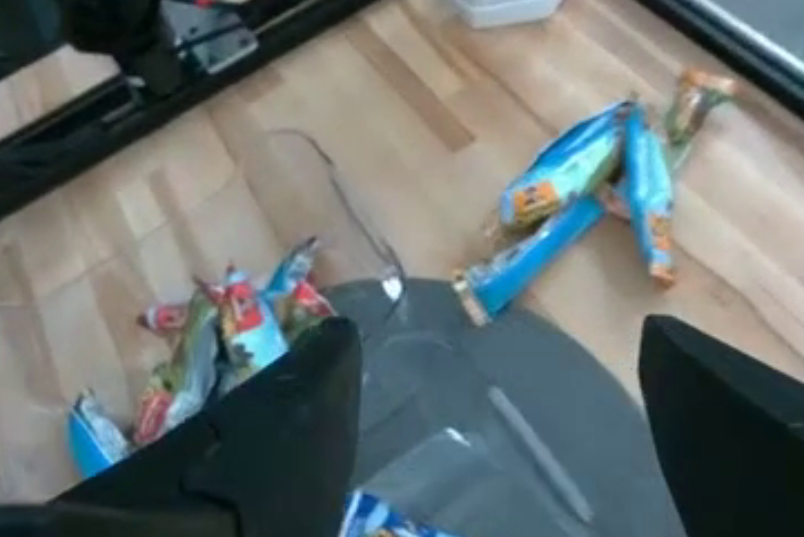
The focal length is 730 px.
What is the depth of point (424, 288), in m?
0.494
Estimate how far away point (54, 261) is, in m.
0.576
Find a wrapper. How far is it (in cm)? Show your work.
Location: (577, 159)
Edges: (499, 221), (619, 131)
Apparent size = √((619 - 499)² + (221 - 131)²) = 150 px
True size ≈ 10.3 cm
Depth = focal length · true size / apparent size = 730 · 10.3 / 150 = 50.1 cm
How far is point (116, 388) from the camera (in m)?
0.498
